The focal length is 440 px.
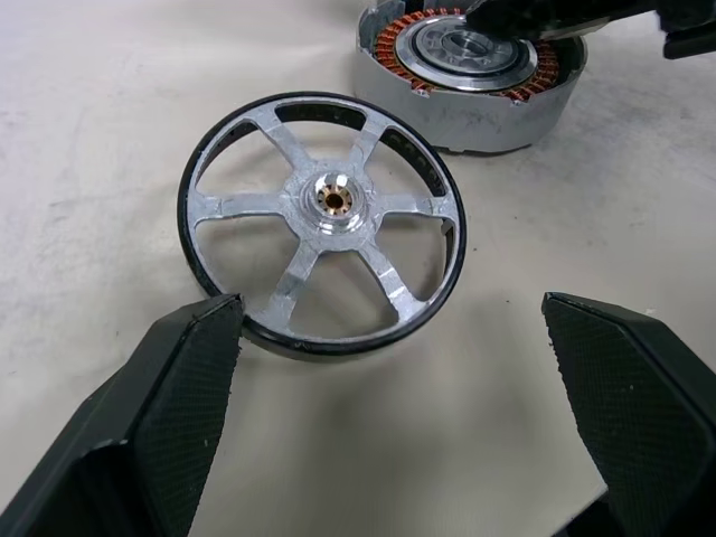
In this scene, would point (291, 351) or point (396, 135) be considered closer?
point (291, 351)

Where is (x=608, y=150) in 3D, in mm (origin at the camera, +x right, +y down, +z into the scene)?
(104, -50, 182)

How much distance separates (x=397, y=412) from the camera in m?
0.116

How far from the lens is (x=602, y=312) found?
81 mm

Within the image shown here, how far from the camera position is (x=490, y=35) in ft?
0.579

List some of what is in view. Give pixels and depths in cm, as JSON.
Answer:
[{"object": "spoked rotor", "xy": [320, 223], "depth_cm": 12.0}]

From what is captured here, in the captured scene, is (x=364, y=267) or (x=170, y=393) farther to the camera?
(x=364, y=267)

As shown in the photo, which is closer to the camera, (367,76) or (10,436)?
(10,436)

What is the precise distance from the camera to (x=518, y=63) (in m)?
0.176

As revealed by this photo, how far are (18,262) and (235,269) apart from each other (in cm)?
7.2

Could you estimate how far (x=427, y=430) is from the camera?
113 mm

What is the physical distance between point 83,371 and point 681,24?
0.219 m

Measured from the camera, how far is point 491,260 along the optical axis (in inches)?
5.77

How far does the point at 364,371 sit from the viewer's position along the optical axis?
12.2 centimetres

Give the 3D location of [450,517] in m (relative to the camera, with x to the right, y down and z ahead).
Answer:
(0.022, 0.058, 0.102)

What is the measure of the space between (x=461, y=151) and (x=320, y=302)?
0.086 meters

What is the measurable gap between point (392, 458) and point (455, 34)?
17.1 cm

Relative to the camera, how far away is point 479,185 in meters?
0.168
